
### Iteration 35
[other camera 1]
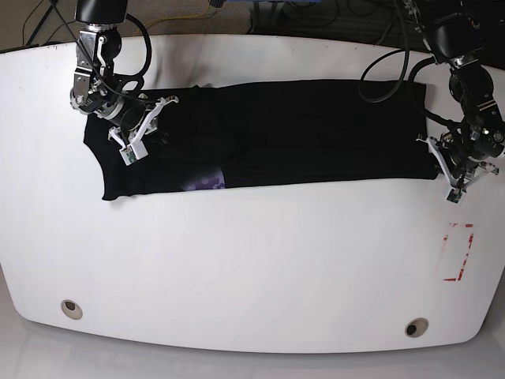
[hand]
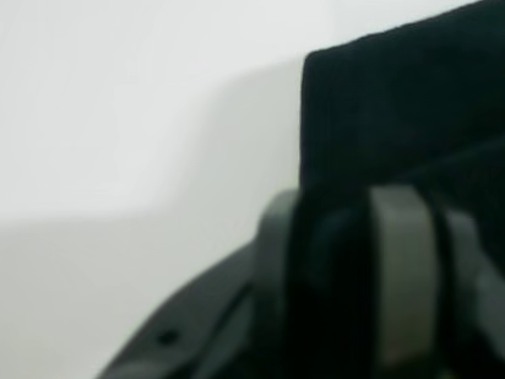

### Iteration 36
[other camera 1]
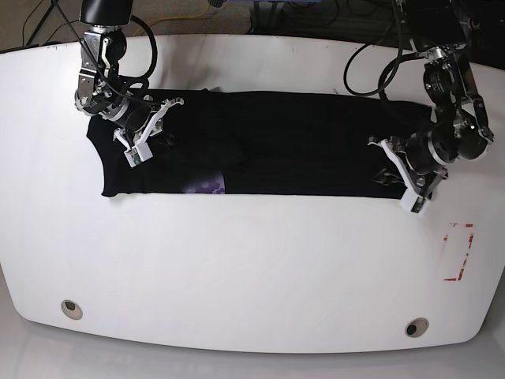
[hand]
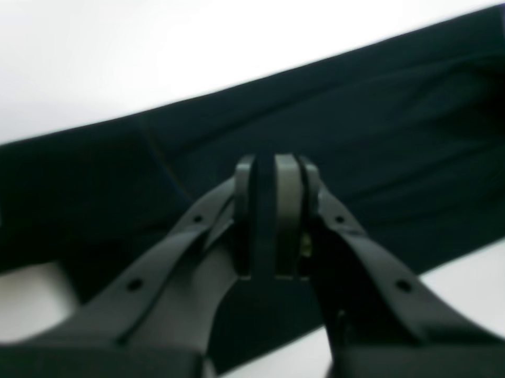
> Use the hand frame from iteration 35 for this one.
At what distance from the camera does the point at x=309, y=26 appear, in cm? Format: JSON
{"answer_cm": 17.3}
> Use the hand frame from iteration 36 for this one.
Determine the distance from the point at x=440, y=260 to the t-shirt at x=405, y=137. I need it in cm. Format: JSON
{"answer_cm": 11.2}
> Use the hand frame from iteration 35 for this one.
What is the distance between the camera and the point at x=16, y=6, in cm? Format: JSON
{"answer_cm": 20.7}
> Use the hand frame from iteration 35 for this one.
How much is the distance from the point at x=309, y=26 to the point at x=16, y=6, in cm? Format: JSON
{"answer_cm": 8.7}
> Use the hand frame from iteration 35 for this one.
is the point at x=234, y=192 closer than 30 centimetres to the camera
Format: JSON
{"answer": true}
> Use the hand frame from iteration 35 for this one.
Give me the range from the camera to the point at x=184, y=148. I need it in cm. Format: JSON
{"answer_cm": 18.9}
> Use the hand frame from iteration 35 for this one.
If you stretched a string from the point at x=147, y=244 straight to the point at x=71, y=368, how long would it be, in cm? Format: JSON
{"answer_cm": 4.9}
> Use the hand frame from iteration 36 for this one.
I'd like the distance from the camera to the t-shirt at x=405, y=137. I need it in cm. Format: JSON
{"answer_cm": 23.5}
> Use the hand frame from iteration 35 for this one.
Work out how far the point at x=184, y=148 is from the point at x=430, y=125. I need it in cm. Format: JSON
{"answer_cm": 7.1}
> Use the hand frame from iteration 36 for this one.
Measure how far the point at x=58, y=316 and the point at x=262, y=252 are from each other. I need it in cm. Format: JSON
{"answer_cm": 14.3}
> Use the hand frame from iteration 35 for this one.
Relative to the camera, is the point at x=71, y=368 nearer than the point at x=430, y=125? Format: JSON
{"answer": false}
